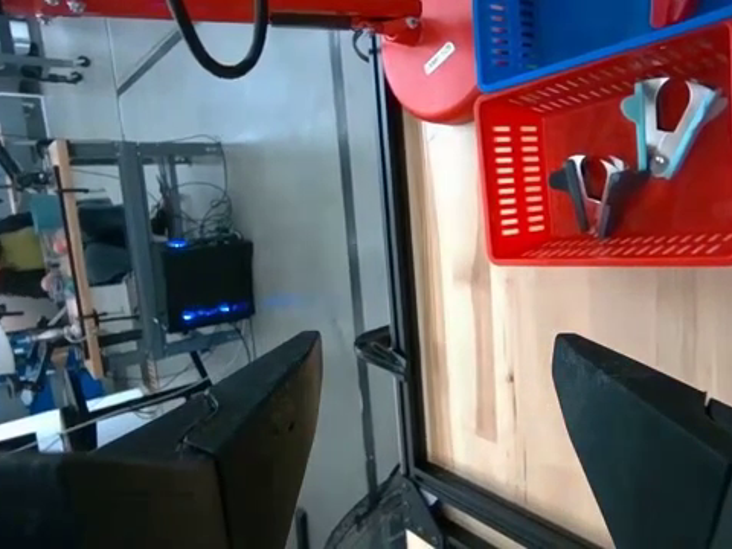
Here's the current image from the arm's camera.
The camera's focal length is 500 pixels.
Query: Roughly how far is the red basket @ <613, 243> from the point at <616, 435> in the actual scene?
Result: 0.25m
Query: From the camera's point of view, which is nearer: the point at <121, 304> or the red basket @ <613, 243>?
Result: the red basket @ <613, 243>
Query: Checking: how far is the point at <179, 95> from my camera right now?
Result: 3.43m
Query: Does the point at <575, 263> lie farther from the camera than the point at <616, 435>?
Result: yes
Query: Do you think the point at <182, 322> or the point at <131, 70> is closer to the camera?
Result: the point at <182, 322>
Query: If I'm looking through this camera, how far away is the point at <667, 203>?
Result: 0.29m
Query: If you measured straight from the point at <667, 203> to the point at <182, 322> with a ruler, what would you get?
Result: 2.79m
